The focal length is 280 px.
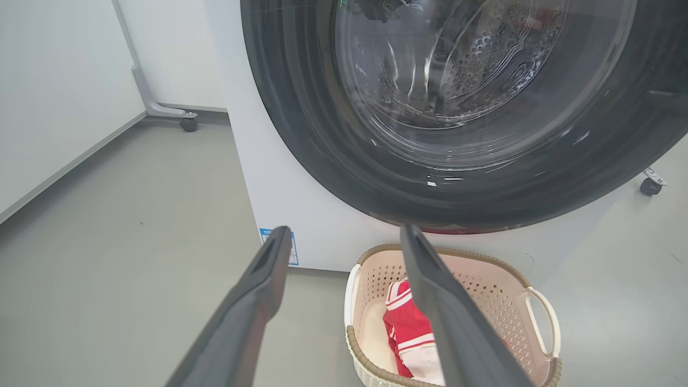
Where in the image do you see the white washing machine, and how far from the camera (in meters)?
(250, 155), 0.396 meters

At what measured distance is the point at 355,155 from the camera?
35.0cm

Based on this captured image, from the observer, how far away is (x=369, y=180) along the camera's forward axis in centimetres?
36.3

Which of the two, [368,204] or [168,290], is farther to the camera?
[168,290]

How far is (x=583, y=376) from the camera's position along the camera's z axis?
1.471 ft

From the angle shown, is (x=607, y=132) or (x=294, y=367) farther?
(x=294, y=367)

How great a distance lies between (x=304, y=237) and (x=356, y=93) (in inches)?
10.70

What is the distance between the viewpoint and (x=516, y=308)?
1.405 feet

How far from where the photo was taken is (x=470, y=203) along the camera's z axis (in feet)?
1.196

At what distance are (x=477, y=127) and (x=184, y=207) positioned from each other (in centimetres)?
69.2

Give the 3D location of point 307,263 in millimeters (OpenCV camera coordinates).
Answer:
(-70, 138, 554)

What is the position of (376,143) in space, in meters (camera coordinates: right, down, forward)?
(0.044, -0.064, 0.365)

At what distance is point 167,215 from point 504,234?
740 mm

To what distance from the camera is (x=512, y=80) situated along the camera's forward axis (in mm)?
336

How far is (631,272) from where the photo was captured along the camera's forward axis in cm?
61.5

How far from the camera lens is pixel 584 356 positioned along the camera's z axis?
0.473m

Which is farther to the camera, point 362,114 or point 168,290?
point 168,290

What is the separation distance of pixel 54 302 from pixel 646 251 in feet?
4.324
